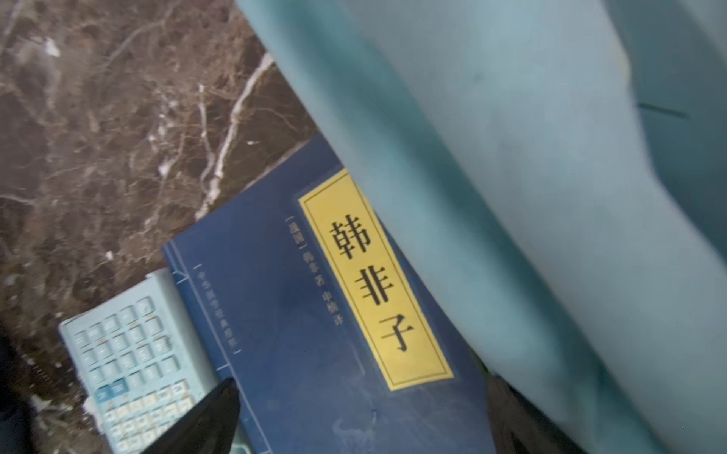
Question: To make the dark-blue book at (294, 314)'s bounding box enclose the calculator at (130, 361) as well, do you extend it on the left or right side? Format: JSON
Answer: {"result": "left"}

Question: To slide the calculator at (130, 361) away from the centre of the photo, which side of it should I push, right or left? Format: JSON
Answer: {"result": "right"}

